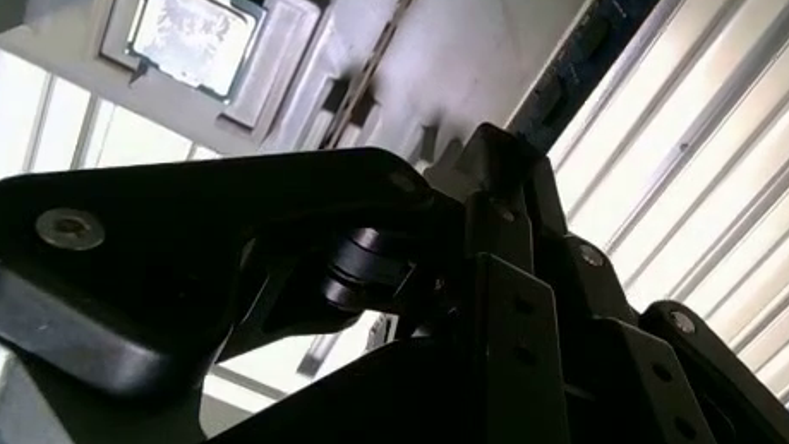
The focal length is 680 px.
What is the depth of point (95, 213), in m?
0.076
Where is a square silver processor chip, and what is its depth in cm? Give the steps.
Location: (191, 30)
Opposite edges: (141, 5), (247, 52)
Size in pixels = √((247 − 141)² + (52 − 5)²) = 116 px
Real size ≈ 3.5 cm
Depth = focal length × real size / size in pixels = 680 × 3.5 / 116 = 20.5 cm
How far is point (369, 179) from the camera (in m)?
0.105
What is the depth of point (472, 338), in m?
0.082
